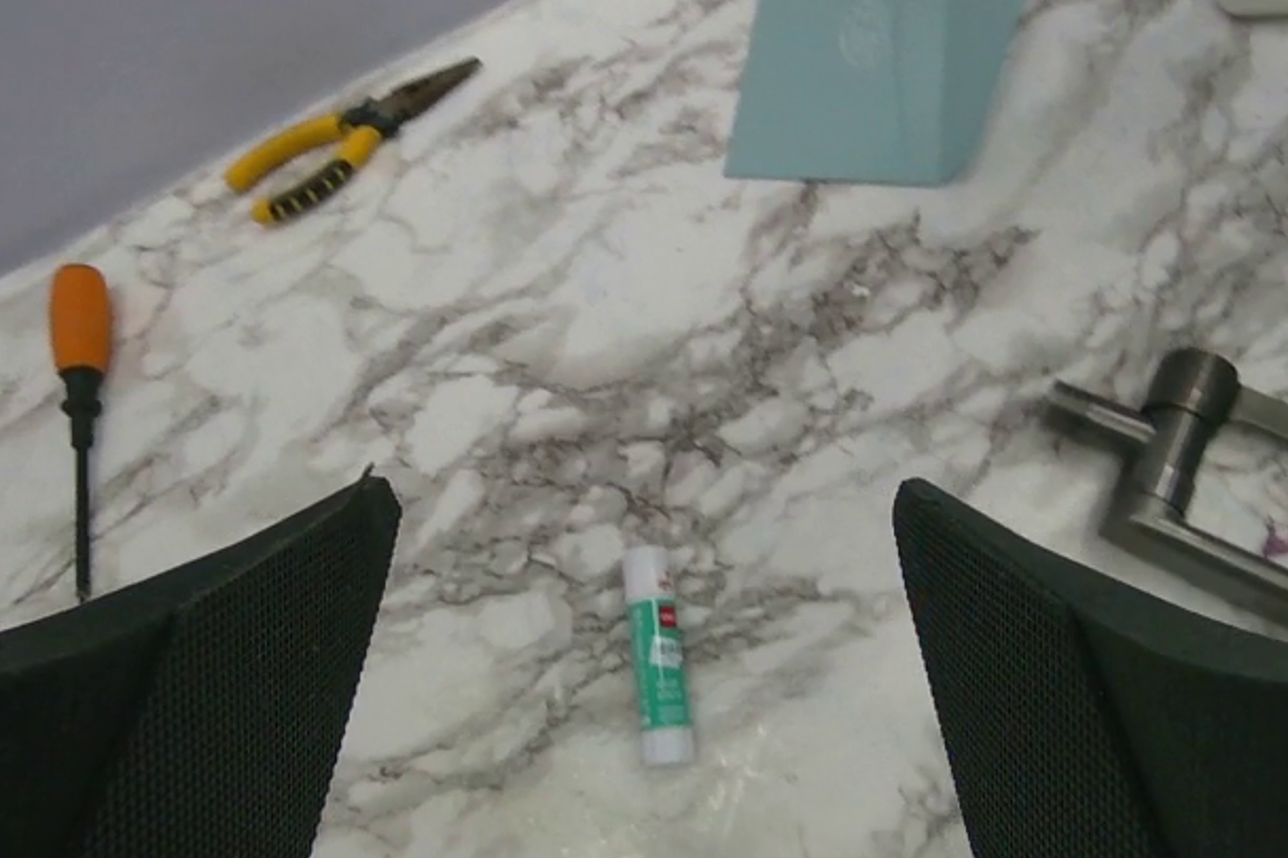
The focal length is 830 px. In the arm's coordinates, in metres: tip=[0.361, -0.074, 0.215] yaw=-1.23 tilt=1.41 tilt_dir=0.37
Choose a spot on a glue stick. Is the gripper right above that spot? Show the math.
Glue stick: at (657, 642)
Spot straight below the gripper: (739, 702)
Gap right in the picture: about -0.028 m
Gap up in the picture: about 0.019 m
Picture right, in the arm's axes = (cos(yaw), sin(yaw)) = (cos(-1.23), sin(-1.23)) = (0.334, -0.942)
Picture up, in the arm's axes = (-sin(yaw), cos(yaw)) = (0.942, 0.334)
Move = gap right * picture right + gap up * picture up = -0.028 * (0.334, -0.942) + 0.019 * (0.942, 0.334) = (0.009, 0.033) m
New position = tip + move = (0.361, -0.074) + (0.009, 0.033) = (0.370, -0.041) m
Distance to move = sqrt(0.009^2 + 0.033^2) = 0.034 m
Lined up (within 0.02 m)? 0.034 >= 0.02, so no
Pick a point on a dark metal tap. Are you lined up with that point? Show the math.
Dark metal tap: at (1197, 395)
Spot straight below the gripper: (739, 702)
Gap right in the picture: about 0.186 m
Gap up in the picture: about 0.103 m
Picture right, in the arm's axes = (cos(yaw), sin(yaw)) = (cos(-1.23), sin(-1.23)) = (0.334, -0.942)
Picture up, in the arm's axes = (-sin(yaw), cos(yaw)) = (0.942, 0.334)
Move = gap right * picture right + gap up * picture up = 0.186 * (0.334, -0.942) + 0.103 * (0.942, 0.334) = (0.159, -0.141) m
New position = tip + move = (0.361, -0.074) + (0.159, -0.141) = (0.520, -0.215) m
Distance to move = sqrt(0.159^2 + (-0.141)^2) = 0.213 m
Lined up (within 0.02 m)? 0.213 >= 0.02, so no
